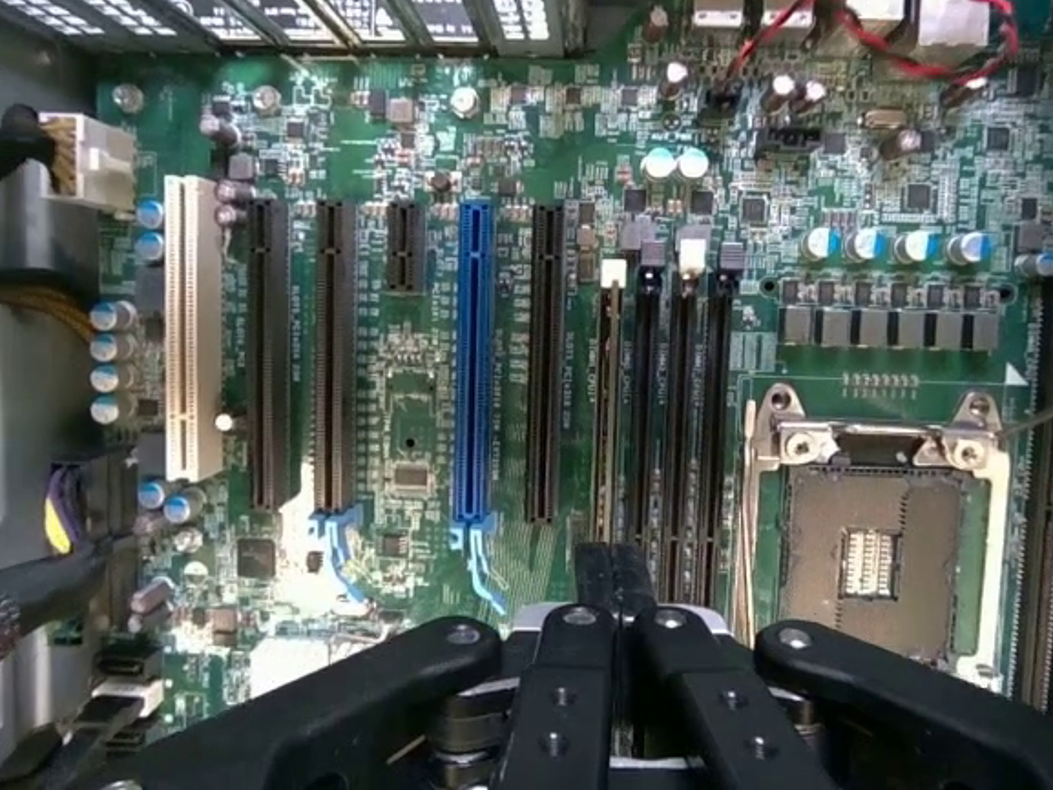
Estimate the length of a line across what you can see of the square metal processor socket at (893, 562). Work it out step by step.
Physical span ~ 4.9 cm
Opposite edges: (785, 557), (954, 566)
Span in pixels = sqrt((954 - 785)**2 + (566 - 557)**2) = 169 px
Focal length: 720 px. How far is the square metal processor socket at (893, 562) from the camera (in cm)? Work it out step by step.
Depth = focal length * physical span / span in pixels = 720 * 4.9 / 169 = 20.9 cm
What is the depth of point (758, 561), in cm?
20.8
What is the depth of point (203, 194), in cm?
19.6
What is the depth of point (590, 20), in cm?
20.0
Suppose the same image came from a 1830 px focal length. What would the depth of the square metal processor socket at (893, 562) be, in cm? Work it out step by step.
Depth = focal length * physical span / span in pixels = 1830 * 4.9 / 169 = 53.1 cm
